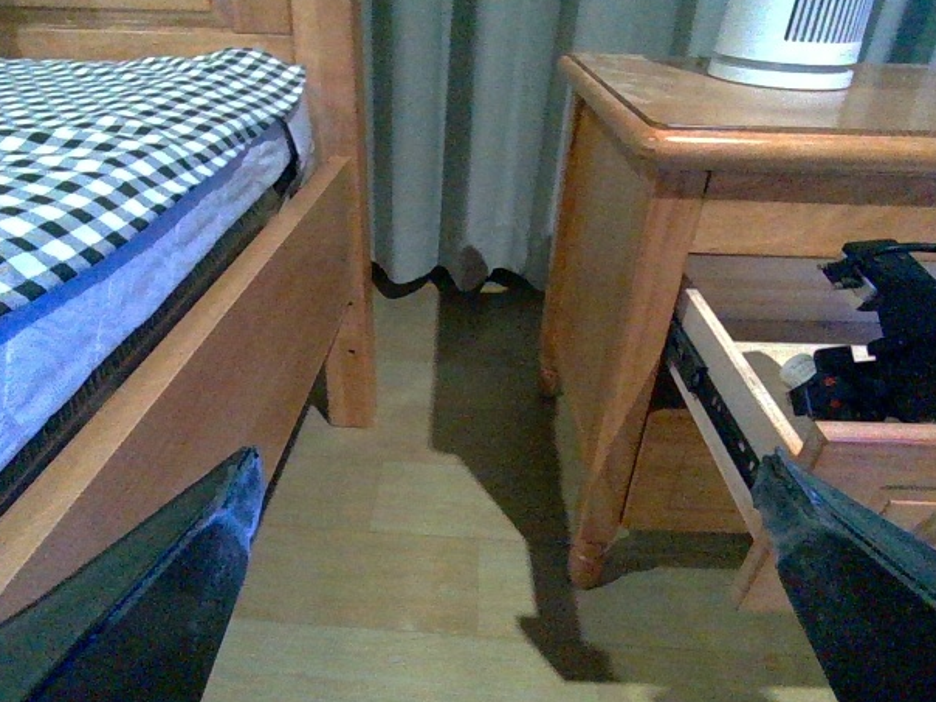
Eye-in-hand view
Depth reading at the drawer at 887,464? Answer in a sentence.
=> It's 28.4 centimeters away.
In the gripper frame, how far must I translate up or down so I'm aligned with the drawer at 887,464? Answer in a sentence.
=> Go 12.1 centimeters down.
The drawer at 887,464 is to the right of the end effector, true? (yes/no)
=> yes
